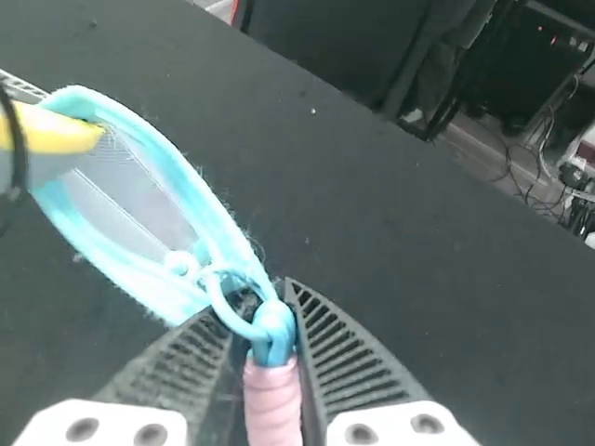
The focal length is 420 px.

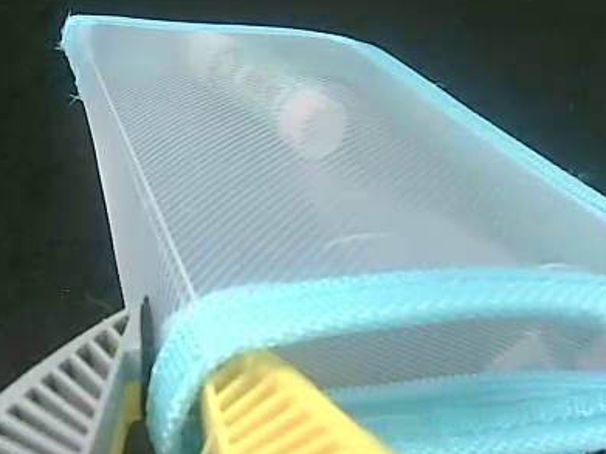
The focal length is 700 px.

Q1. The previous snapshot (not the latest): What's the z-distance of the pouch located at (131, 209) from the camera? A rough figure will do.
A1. The z-distance from the camera to the pouch located at (131, 209) is 139 mm.

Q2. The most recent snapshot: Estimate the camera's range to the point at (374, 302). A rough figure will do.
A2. The point at (374, 302) appears at a camera distance of 127 mm.

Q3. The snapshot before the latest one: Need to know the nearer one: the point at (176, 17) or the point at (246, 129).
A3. Weighing the point at (176, 17) against the point at (246, 129) for camera distance, the nearer is the point at (246, 129).

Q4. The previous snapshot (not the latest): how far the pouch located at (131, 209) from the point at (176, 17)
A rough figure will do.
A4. Taking depth into account, the pouch located at (131, 209) and the point at (176, 17) are 456 mm apart.

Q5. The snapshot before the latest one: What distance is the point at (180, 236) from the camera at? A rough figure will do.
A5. The camera's distance to the point at (180, 236) comes out to 138 mm.

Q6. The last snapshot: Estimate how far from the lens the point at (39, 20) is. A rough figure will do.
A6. In camera coordinates, the point at (39, 20) has a depth of 354 mm.

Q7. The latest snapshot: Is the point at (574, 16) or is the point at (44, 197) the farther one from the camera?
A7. Of the point at (574, 16) and the point at (44, 197), the more remote from the camera is the point at (574, 16).

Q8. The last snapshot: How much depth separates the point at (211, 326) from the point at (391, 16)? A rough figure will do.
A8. The camera's distance to the point at (391, 16) is greater than its distance to the point at (211, 326) by 264 mm.

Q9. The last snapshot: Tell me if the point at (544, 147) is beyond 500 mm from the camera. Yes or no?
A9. no

